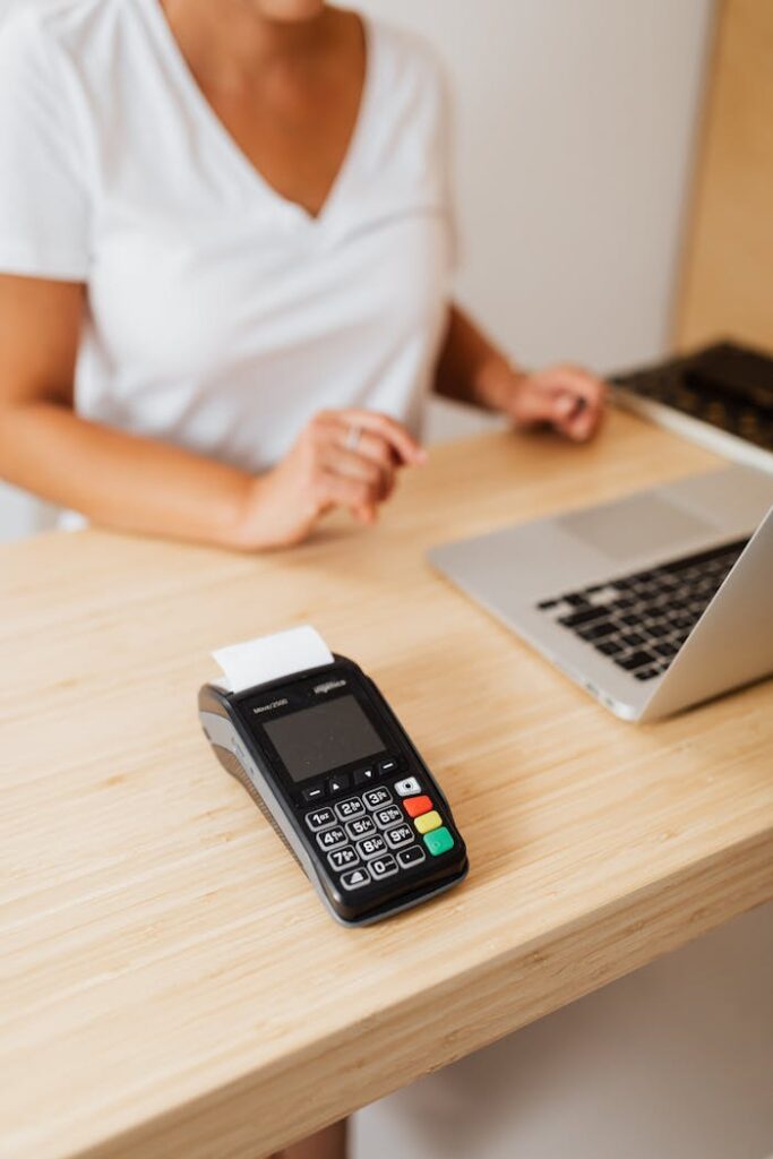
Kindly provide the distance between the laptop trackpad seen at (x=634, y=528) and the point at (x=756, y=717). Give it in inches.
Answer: 8.4 in
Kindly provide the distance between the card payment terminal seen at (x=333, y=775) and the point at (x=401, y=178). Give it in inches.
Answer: 23.1 in
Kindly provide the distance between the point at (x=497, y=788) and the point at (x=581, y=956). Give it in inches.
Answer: 4.0 in
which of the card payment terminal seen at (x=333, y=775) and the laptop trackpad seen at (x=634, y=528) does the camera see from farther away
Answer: the laptop trackpad
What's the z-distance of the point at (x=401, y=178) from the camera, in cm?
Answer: 125.7 cm
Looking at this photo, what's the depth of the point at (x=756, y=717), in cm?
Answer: 93.5 cm
